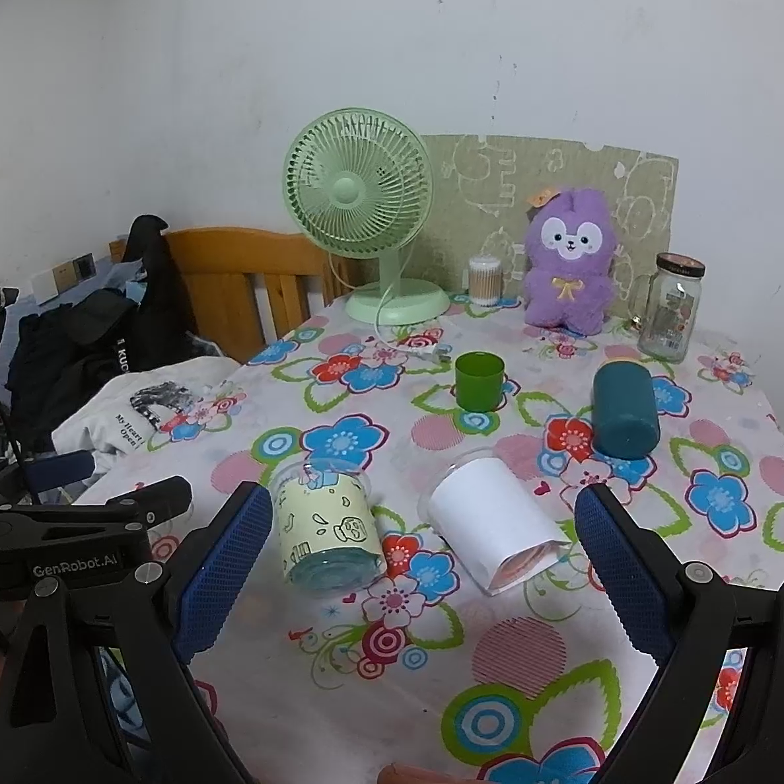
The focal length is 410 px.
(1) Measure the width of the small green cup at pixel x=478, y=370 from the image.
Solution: 49 mm.
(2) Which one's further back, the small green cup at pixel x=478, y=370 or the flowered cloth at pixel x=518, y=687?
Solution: The small green cup.
